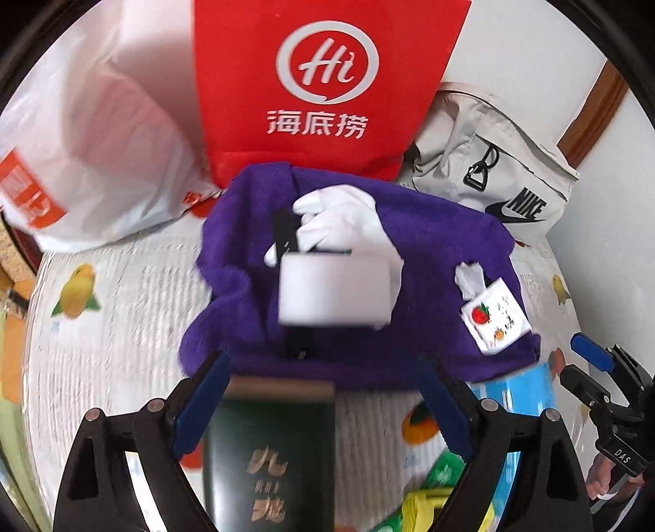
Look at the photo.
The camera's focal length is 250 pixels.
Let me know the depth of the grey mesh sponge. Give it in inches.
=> I don't see any grey mesh sponge in this image.
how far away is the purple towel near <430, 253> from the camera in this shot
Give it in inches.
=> About 10.7 inches.
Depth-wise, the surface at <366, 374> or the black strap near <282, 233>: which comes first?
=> It looks like the surface at <366, 374> is nearer.
